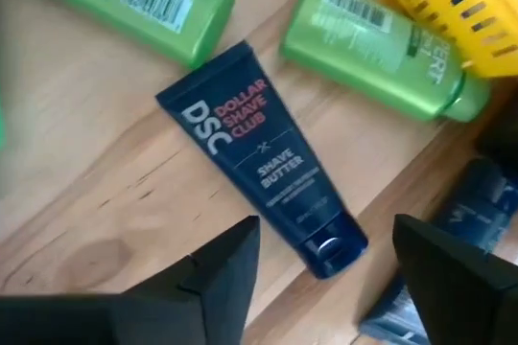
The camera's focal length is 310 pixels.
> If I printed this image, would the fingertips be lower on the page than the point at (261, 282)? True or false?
False
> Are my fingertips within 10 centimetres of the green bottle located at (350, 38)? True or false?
True
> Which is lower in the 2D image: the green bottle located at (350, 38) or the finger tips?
The finger tips
